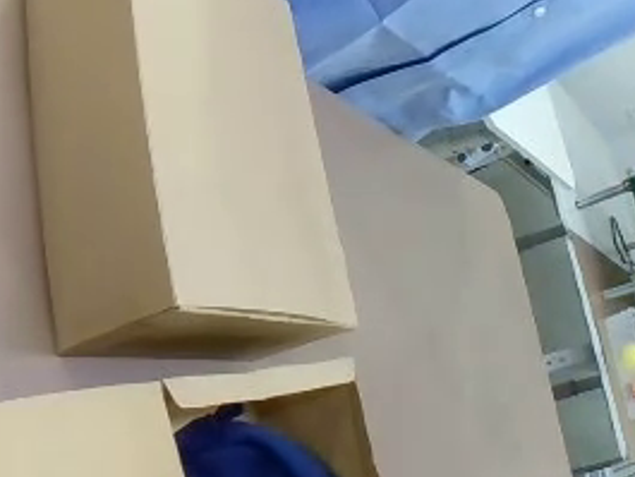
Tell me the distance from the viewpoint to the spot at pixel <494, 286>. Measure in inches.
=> 43.2 in.
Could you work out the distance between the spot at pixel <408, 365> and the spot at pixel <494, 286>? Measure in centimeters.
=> 32.5 cm.
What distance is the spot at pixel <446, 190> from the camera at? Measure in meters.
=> 1.055 m.
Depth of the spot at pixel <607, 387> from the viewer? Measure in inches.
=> 76.6 in.
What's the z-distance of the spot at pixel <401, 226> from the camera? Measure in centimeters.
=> 90.2 cm.
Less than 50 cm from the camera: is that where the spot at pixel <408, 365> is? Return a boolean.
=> False
